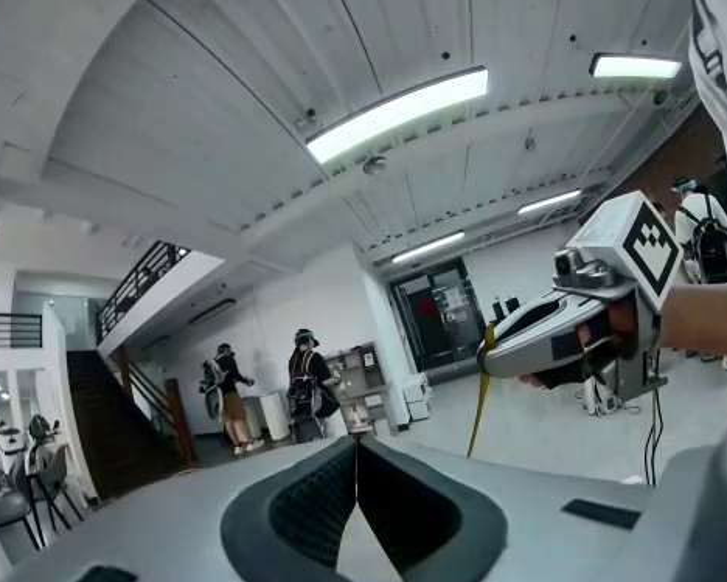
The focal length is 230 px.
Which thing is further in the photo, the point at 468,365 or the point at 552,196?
the point at 468,365

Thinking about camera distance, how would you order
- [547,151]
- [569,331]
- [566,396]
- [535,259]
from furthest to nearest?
[535,259] → [547,151] → [566,396] → [569,331]

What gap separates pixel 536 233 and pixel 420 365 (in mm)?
3961

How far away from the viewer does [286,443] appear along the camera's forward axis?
8.921 ft

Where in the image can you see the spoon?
(480, 401)

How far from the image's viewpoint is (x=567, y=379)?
17.6cm

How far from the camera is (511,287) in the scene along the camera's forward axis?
461.1 cm

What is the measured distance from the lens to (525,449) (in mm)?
1566

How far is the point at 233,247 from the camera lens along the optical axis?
2.474 m

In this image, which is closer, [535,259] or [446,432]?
[446,432]

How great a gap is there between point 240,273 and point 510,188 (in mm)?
4513

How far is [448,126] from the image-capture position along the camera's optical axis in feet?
6.483

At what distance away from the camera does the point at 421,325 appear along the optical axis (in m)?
4.977

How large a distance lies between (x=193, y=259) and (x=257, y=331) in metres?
1.604

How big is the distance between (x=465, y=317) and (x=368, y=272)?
7.894 ft

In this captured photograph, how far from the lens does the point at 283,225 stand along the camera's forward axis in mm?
2436

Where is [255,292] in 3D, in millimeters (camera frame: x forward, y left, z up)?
(3891, 1888, -1)

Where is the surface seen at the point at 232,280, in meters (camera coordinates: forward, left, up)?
(3.494, 2.109, 0.211)
